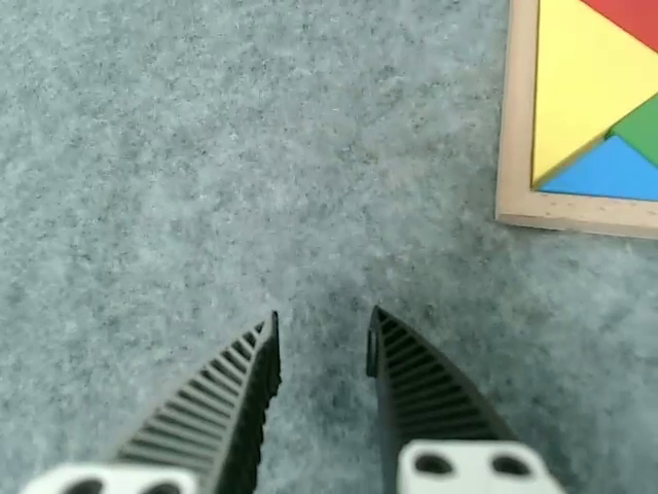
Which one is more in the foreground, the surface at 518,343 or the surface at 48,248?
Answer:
Measured from the camera, the closer of the surface at 518,343 and the surface at 48,248 is the surface at 518,343.
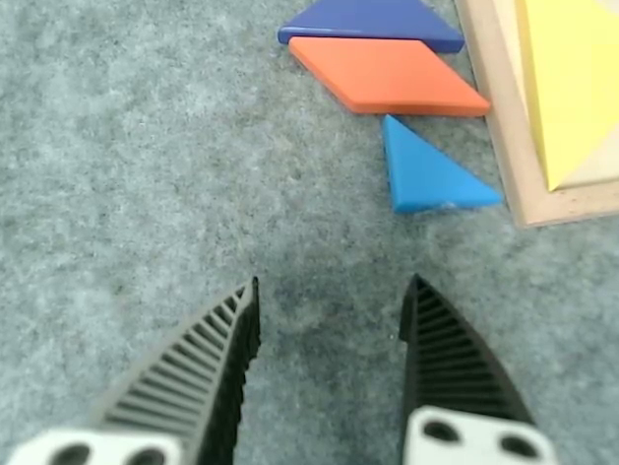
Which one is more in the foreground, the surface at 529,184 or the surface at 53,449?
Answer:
Measured from the camera, the closer of the surface at 529,184 and the surface at 53,449 is the surface at 53,449.
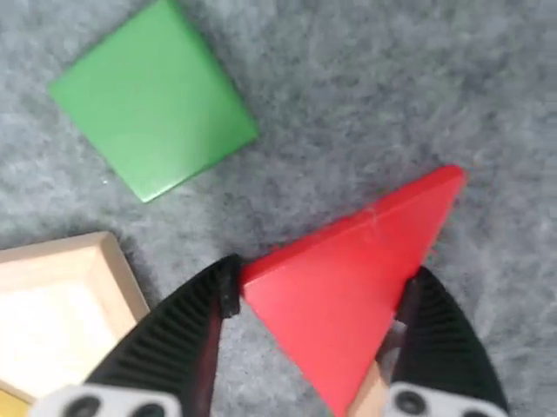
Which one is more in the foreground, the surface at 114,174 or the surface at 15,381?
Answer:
Measured from the camera, the closer of the surface at 114,174 and the surface at 15,381 is the surface at 114,174.
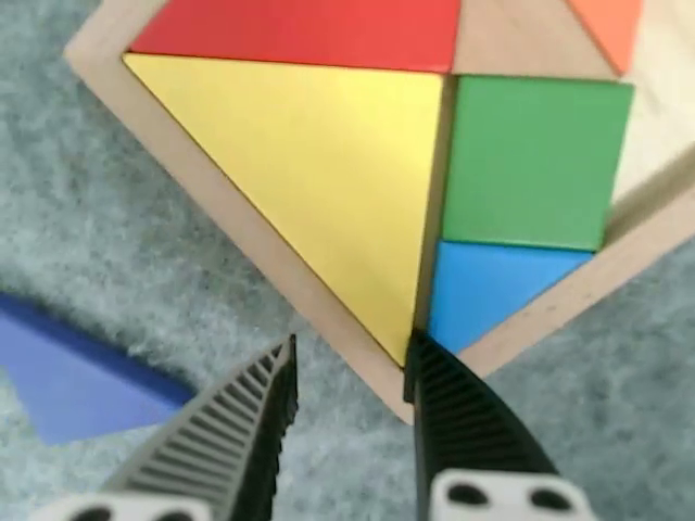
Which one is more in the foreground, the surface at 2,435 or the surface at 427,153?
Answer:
Measured from the camera, the closer of the surface at 2,435 and the surface at 427,153 is the surface at 427,153.
